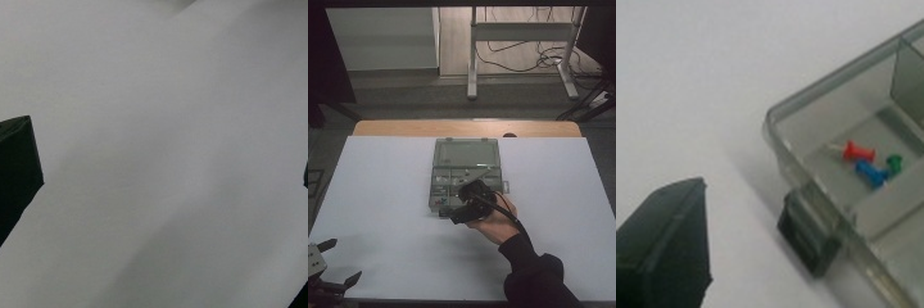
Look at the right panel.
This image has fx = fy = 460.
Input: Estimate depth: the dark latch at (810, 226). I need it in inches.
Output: In camera coordinates, the dark latch at (810, 226) has a depth of 6.2 inches.
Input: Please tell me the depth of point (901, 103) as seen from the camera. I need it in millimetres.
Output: Point (901, 103) lies at roughly 206 millimetres from the camera.
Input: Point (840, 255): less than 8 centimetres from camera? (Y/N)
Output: N.
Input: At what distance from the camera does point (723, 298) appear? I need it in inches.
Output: The estimated depth of point (723, 298) from the camera is 6.9 inches.
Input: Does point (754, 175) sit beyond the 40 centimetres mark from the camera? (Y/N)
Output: N.
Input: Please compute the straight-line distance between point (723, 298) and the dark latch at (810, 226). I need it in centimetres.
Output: The distance separating point (723, 298) and the dark latch at (810, 226) is roughly 4.7 centimetres.
